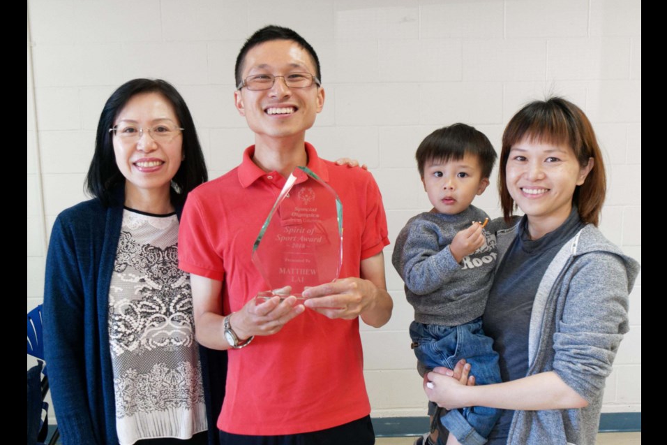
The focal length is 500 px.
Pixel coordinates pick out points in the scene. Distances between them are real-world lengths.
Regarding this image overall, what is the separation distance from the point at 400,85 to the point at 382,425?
6.66 ft

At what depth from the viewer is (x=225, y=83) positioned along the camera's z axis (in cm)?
283

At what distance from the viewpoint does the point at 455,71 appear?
2.83 metres

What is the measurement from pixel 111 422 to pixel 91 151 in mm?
1881

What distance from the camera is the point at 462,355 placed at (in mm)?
1482

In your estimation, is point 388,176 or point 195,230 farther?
point 388,176

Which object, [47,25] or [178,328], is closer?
[178,328]

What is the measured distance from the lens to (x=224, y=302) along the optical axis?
1.50m

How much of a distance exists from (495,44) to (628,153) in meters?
1.03

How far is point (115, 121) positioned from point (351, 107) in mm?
1530

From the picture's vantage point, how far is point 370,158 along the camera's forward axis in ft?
9.43

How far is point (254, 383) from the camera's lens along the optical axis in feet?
4.60

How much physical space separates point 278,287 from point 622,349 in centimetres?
263

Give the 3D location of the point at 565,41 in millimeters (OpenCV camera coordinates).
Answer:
(1324, -1032, 2841)

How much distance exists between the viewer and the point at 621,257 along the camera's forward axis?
131cm

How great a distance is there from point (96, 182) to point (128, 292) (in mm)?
380

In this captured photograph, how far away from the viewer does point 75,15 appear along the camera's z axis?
2781mm

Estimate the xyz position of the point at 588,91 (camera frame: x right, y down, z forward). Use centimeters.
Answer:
(148, -76, 290)

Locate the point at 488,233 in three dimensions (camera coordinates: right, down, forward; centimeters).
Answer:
(52, 4, 166)

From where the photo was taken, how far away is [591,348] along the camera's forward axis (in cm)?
124
